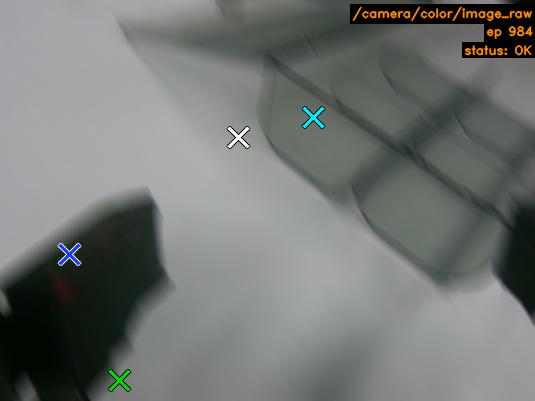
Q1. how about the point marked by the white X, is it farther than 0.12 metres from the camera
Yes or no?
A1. Yes

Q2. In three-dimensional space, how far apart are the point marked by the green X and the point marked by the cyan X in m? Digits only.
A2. 0.117

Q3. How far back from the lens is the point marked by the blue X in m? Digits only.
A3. 0.063

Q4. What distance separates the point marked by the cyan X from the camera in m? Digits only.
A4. 0.154

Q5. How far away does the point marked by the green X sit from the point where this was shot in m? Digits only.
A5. 0.111

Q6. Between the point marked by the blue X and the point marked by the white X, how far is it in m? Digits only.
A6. 0.134

